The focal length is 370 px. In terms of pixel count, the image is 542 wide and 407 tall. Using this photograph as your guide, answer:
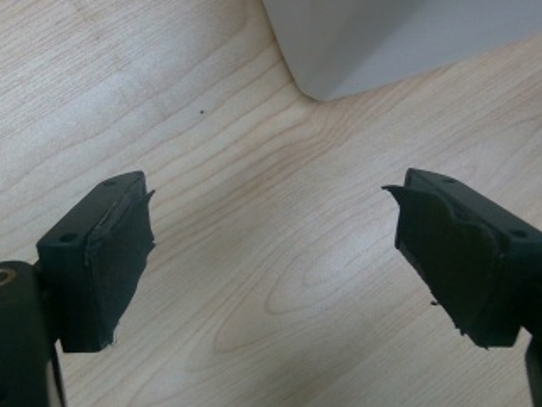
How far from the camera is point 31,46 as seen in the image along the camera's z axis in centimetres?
16.1

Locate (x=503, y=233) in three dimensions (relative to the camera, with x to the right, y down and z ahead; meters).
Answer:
(0.045, 0.006, 0.074)

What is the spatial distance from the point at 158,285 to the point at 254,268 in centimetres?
4.5

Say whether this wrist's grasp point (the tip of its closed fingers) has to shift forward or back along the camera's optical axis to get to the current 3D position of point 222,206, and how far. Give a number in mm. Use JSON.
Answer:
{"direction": "forward", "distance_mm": 64}

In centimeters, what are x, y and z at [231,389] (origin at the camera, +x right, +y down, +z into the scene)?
(-1.9, 8.6, 16.8)

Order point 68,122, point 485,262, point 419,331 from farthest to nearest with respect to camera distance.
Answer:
point 419,331, point 68,122, point 485,262

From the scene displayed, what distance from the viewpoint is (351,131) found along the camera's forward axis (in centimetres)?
18.3

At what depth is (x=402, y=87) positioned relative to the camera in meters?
0.19

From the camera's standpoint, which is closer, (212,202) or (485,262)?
(485,262)

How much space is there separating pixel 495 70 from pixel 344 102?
0.275 feet

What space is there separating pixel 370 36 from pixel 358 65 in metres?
0.02

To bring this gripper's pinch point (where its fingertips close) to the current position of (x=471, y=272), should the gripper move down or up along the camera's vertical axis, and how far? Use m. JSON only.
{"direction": "down", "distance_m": 0.019}

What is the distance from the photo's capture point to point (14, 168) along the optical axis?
0.16 metres

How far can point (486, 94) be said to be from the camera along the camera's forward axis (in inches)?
7.68

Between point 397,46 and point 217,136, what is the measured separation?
85mm

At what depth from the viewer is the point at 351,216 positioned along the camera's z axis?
18.1 centimetres

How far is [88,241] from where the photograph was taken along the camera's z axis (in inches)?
2.75

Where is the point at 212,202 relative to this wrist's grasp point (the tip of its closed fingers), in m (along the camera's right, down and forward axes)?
(-0.026, 0.004, 0.063)

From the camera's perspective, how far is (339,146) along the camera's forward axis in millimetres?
182

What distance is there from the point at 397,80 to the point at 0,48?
0.609ft

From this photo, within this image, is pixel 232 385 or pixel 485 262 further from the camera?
pixel 232 385

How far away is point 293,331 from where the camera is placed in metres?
0.17

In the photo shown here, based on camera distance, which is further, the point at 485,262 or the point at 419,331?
the point at 419,331

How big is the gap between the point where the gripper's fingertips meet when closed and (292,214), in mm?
70

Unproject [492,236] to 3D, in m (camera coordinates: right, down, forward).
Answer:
(0.043, 0.006, 0.074)

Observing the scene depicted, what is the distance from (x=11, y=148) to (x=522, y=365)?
10.52 inches

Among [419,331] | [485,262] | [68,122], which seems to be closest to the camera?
[485,262]
